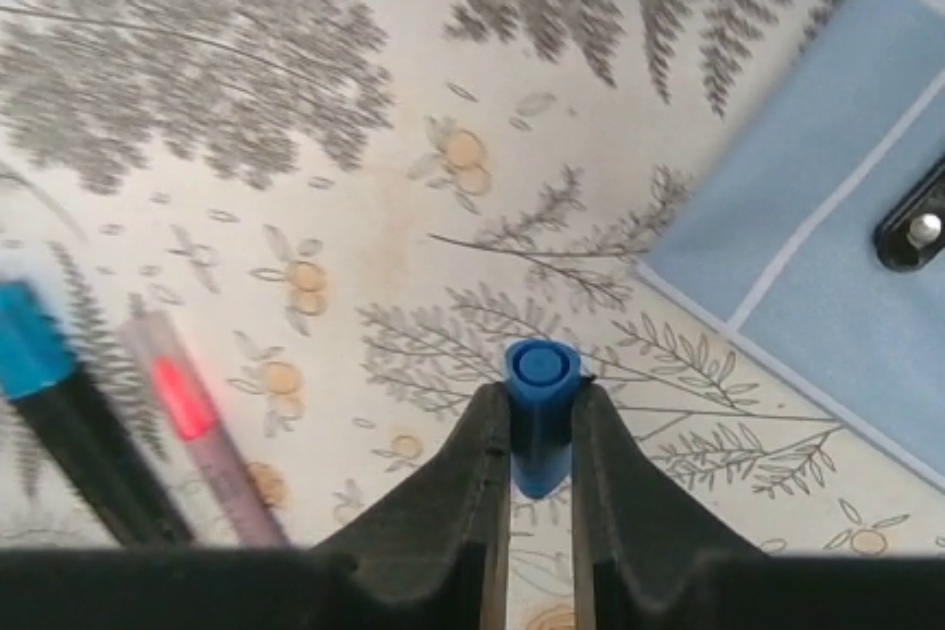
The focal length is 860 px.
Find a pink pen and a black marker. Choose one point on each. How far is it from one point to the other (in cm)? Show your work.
Pink pen: at (147, 334), depth ≈ 25.4 cm
Black marker: at (12, 334), depth ≈ 25.2 cm
Gap in the image plane ≈ 4.0 cm
Depth gap = 25.4 − 25.2 = 0.2 cm
Total distance = √(gap in the image plane² + depth gap²) = √(4.0² + 0.2²) = 4.0 cm
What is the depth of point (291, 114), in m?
0.217
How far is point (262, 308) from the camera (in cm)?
24.5
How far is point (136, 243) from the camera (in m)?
0.245
